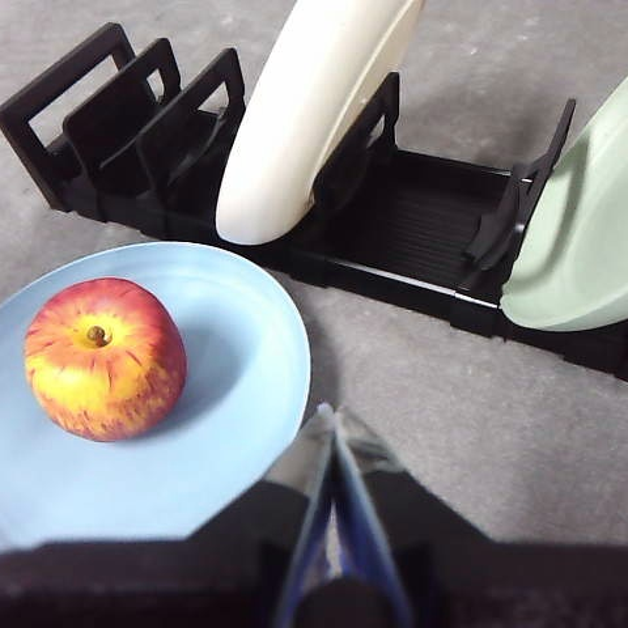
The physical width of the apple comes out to 0.068 metres.
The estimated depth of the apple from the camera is 0.263 metres.
